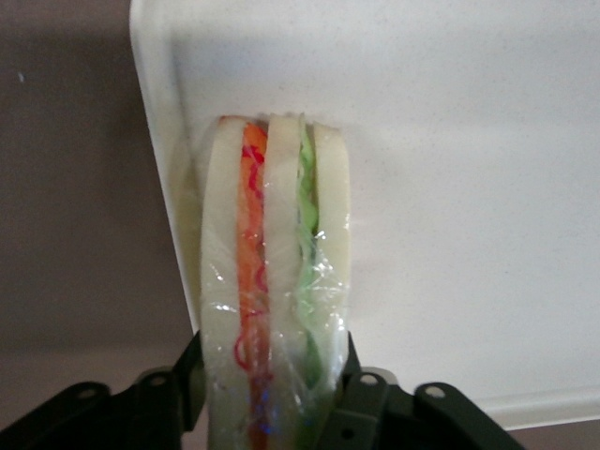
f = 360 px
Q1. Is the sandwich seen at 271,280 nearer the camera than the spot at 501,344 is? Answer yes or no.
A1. Yes.

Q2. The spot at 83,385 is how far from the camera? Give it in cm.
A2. Approximately 10.9 cm.

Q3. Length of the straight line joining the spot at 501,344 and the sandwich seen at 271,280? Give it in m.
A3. Approximately 0.178 m.

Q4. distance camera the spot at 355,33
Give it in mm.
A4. Approximately 131 mm.

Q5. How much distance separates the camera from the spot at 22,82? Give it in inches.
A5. Approximately 5.1 in.

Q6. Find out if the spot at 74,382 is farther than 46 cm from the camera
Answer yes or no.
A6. No.

